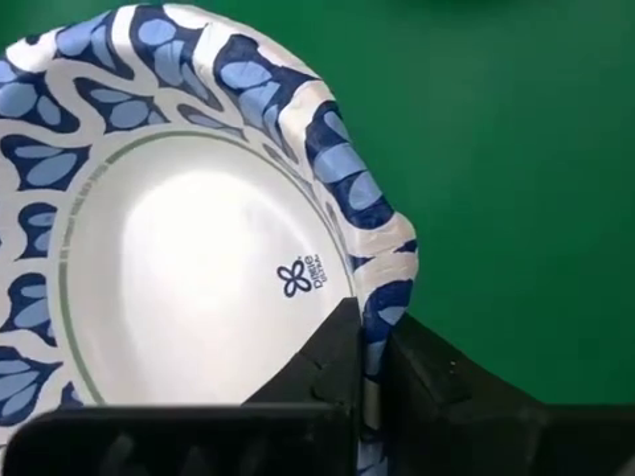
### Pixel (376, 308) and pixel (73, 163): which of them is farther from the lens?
pixel (73, 163)

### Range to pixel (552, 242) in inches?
9.7 in

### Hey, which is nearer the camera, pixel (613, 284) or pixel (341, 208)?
pixel (341, 208)

